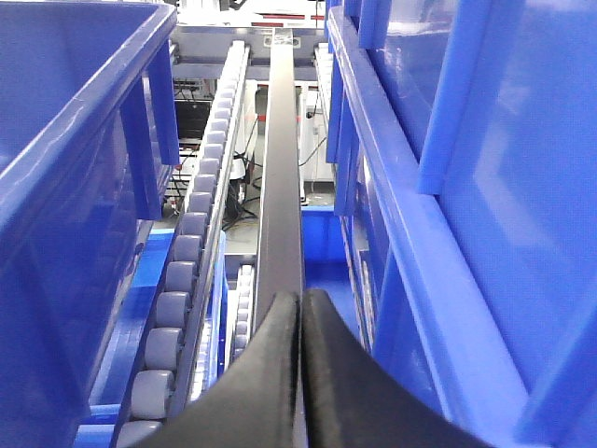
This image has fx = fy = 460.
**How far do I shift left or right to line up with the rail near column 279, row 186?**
Left by 0.6 inches.

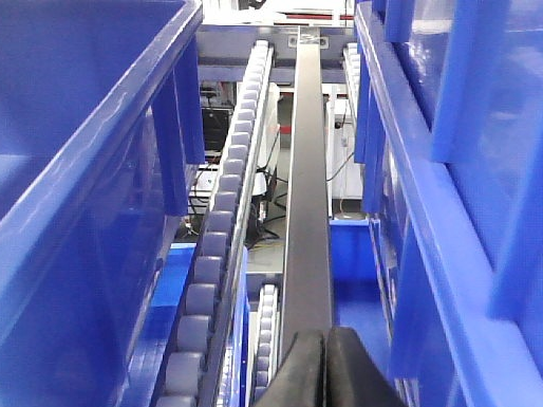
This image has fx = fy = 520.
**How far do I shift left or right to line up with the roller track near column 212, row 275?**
Left by 3.3 inches.

